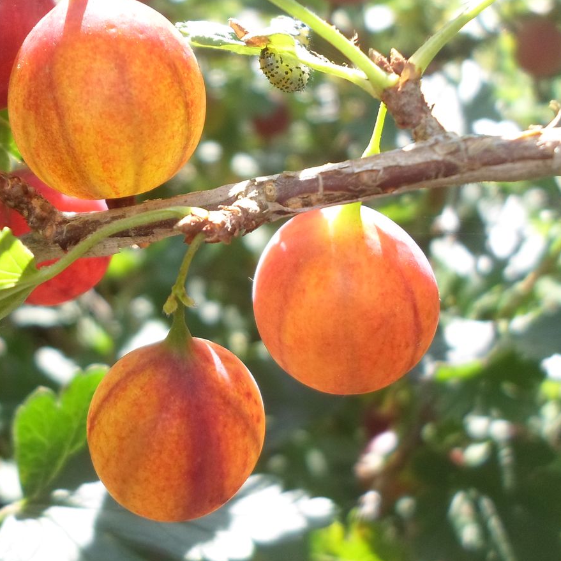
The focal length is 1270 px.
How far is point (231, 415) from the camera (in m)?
0.126
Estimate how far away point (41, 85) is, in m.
0.119
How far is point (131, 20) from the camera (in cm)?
12.1
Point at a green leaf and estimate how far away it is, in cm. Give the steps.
Position in the image: (53, 430)
Endpoints: (22, 491), (91, 366)
Span in pixels = √((91 - 22)² + (491 - 366)²) = 143 px
Physical span ≈ 1.9 cm
Distance from the camera = focal length × physical span / span in pixels = 1270 × 1.9 / 143 = 16.9 cm
